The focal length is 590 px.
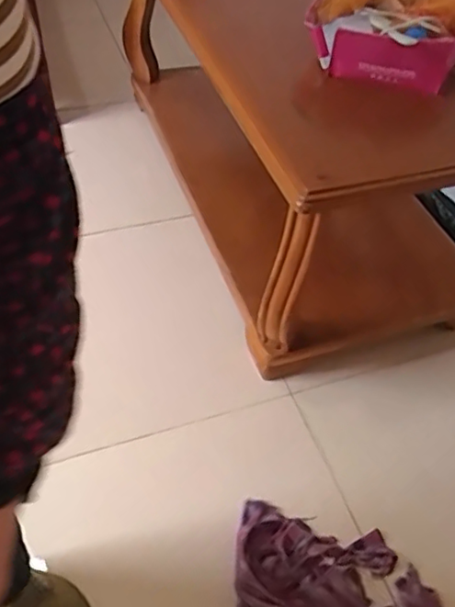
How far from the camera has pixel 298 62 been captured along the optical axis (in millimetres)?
1348

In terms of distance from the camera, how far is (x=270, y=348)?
1217 millimetres

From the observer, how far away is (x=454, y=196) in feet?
5.051

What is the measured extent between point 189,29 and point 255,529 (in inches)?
38.95

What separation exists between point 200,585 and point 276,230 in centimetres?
94.4

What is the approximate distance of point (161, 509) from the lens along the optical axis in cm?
113.0

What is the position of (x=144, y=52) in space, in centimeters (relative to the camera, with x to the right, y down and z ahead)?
(-25.3, -76.9, 178.3)

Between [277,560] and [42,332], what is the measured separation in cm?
82.5

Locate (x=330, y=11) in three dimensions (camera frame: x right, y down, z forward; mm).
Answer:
(190, -539, 1069)

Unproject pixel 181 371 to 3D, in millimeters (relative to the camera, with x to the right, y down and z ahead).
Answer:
(-102, 150, 1303)

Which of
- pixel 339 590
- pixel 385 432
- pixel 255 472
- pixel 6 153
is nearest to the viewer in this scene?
pixel 6 153

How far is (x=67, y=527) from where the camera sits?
111.2 centimetres

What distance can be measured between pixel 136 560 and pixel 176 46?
1421 millimetres

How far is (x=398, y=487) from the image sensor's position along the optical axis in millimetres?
1597

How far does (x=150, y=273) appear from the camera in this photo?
4.834 feet

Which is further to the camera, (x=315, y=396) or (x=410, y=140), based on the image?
(x=315, y=396)

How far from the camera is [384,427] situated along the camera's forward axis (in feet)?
5.441

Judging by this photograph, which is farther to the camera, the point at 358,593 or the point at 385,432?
the point at 385,432

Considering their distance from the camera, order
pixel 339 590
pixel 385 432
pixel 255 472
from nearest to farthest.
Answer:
pixel 339 590, pixel 255 472, pixel 385 432

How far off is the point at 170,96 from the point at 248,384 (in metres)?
1.125

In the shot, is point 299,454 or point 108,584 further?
point 299,454

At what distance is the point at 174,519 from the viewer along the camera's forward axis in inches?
43.92

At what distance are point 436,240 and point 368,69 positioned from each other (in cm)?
49.9
